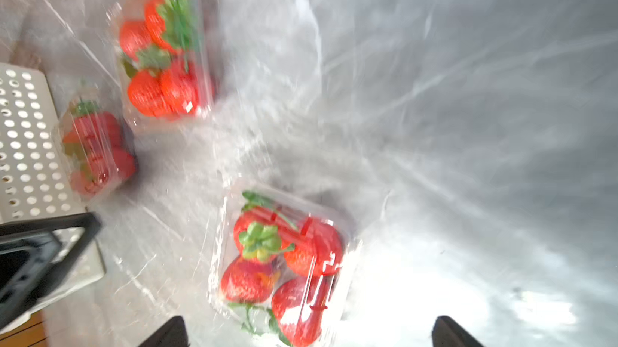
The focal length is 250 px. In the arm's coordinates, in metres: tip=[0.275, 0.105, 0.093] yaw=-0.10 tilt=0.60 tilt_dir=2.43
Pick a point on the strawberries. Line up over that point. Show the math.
Strawberries: pixel (250, 277)
Going straight down, the gripper lands at: (372, 252)
Offset right in the image ≈ -0.077 m
Offset up in the image ≈ -0.021 m
Image right, in the arm's axes = (cos(yaw), sin(yaw)) = (cos(-0.10), sin(-0.10)) = (0.995, -0.100)
Image up, in the arm's axes = (-sin(yaw), cos(yaw)) = (0.100, 0.995)
Move = offset right · image right + offset up · image up = -0.077 · (0.995, -0.100) + (-0.021) · (0.100, 0.995) = (-0.079, -0.013) m
Target = tip + move = (0.275, 0.105) + (-0.079, -0.013) = (0.196, 0.092) m
Length of the move = √((-0.079)² + (-0.013)²) = 0.080 m
Lined up already (within 0.02 m)? 0.080 ≥ 0.02, so no
